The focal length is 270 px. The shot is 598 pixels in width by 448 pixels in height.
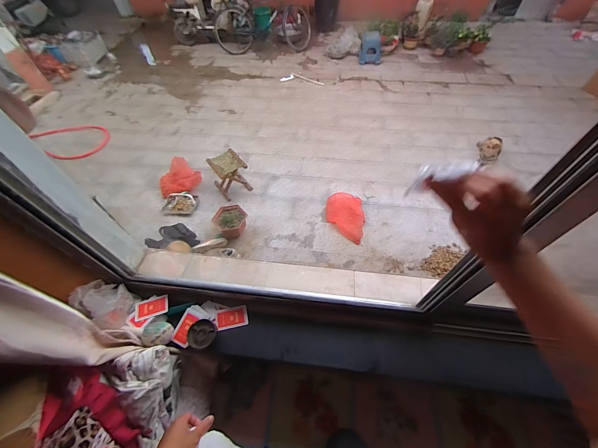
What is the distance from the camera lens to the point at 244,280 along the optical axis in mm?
859

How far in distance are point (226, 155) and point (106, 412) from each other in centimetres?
189.6

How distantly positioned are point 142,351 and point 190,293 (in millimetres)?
188

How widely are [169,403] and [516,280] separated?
76.6 centimetres

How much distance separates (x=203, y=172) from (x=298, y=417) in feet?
6.734

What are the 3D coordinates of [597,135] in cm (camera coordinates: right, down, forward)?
(34.4, -10.2, 30.6)

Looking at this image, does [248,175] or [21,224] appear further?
[248,175]

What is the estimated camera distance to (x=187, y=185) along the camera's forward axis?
2192 mm

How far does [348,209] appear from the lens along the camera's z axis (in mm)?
2096

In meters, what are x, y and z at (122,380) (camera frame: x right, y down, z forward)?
(-0.377, 0.335, 0.569)

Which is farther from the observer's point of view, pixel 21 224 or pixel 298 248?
pixel 298 248

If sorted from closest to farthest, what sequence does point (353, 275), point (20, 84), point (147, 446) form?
point (147, 446)
point (353, 275)
point (20, 84)

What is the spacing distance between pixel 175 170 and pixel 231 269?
1559 mm

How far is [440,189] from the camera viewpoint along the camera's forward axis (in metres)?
0.326

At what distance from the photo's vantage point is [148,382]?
0.589 meters

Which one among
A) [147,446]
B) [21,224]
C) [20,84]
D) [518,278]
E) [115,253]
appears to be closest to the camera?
[518,278]

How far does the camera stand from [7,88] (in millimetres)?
1556

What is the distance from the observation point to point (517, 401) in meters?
0.778

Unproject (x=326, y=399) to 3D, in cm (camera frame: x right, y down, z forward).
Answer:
(8.8, 56.1, 85.1)

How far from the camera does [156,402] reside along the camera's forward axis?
59.2 cm

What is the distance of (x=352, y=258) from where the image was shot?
1887mm

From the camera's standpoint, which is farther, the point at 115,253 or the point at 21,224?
the point at 115,253

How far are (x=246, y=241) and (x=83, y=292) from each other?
136.2 cm
